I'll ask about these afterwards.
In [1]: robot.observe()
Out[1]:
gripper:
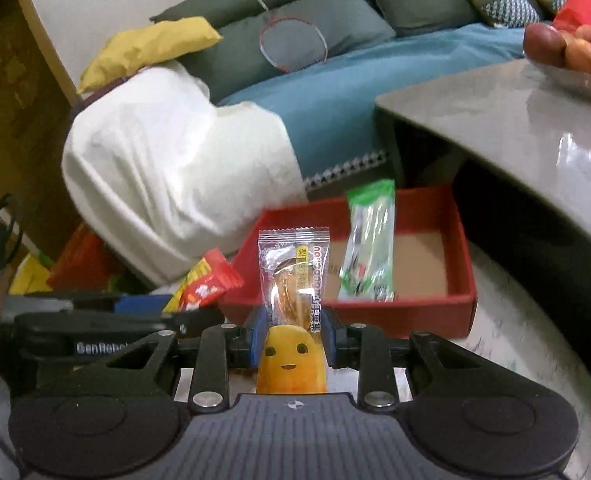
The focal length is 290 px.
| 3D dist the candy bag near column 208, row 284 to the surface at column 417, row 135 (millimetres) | 352 |
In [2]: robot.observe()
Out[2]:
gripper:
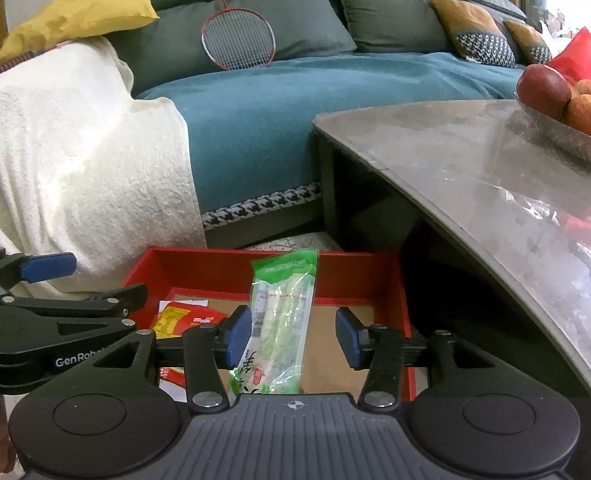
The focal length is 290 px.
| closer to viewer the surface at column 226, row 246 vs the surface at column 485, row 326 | surface at column 485, row 326 |
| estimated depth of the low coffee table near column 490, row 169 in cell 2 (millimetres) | 211 |
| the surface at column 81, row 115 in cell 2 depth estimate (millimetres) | 335 |
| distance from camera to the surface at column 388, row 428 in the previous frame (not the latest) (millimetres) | 46 |
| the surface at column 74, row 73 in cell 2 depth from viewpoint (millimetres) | 319 |
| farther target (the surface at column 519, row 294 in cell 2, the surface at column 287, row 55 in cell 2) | surface at column 287, row 55 in cell 2 |
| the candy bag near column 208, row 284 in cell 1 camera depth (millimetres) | 198 |
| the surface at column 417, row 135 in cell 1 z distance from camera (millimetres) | 379 |
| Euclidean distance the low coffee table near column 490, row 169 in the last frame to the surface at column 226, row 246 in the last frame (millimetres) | 318 |
